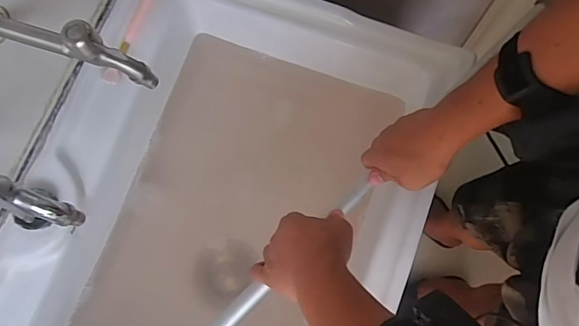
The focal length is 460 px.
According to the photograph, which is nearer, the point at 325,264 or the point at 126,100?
the point at 325,264

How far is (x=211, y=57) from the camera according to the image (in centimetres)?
76.0

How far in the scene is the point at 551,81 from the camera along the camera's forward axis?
377mm

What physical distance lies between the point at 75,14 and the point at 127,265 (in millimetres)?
437

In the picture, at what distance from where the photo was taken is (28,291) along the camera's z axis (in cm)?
59.9

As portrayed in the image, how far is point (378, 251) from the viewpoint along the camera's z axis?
629 mm

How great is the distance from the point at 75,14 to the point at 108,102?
24.4 centimetres

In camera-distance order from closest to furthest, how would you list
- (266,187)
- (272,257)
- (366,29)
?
(272,257), (366,29), (266,187)

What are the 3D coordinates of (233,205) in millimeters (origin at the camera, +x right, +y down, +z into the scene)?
(-88, 67, 711)

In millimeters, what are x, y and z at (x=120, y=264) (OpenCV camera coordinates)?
(-252, 151, 679)

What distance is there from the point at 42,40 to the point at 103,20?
0.202 meters

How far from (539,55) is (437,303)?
219mm

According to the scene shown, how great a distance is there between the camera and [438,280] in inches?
50.03

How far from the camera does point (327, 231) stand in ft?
1.540

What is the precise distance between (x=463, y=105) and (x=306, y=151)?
1.046 ft

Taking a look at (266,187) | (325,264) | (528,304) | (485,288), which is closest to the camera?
(325,264)

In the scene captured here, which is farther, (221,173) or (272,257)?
(221,173)

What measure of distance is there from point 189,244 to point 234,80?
0.897ft

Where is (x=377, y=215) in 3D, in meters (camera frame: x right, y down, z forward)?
(0.125, 0.075, 0.653)

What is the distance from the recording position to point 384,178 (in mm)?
558

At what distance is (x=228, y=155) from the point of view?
2.399ft

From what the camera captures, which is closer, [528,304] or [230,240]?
[528,304]

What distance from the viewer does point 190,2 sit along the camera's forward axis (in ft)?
2.227
